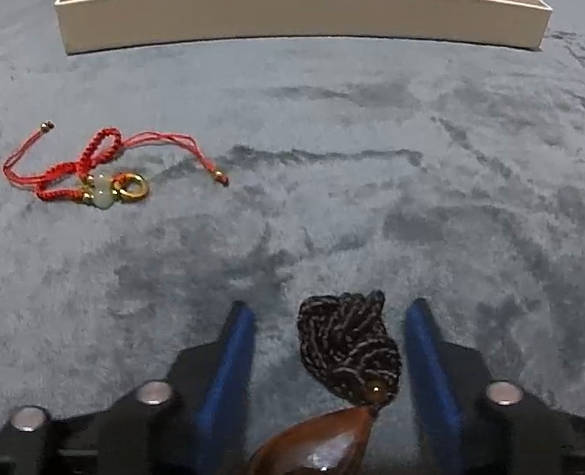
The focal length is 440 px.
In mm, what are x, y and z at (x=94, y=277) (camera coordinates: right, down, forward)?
(-66, 15, 137)

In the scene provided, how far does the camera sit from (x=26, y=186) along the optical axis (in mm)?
159

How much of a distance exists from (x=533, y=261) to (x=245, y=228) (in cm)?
10.6

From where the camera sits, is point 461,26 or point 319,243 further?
point 461,26

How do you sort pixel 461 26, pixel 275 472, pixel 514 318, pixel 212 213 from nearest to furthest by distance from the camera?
pixel 275 472
pixel 514 318
pixel 212 213
pixel 461 26

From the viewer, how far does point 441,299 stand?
134 mm

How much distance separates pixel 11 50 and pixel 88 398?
0.813ft

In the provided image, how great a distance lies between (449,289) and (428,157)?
0.07 m

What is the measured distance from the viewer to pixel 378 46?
0.789ft

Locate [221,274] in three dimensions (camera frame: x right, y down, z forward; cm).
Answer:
(-2.3, 1.2, 14.0)

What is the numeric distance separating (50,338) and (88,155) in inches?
3.07

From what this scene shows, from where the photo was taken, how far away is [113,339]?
12.5cm

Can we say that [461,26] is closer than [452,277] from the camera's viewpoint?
No

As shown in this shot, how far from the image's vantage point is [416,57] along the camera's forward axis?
236 millimetres

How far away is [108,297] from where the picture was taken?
0.13 metres

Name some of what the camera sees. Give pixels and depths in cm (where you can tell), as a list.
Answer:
- red cord bracelet (98, 170)
- cream tray (298, 20): 23.6 cm
- amber teardrop pendant (309, 469): 9.6 cm
- dark beaded cord (344, 351)

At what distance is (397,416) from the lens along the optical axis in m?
0.11

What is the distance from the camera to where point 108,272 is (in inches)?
5.44
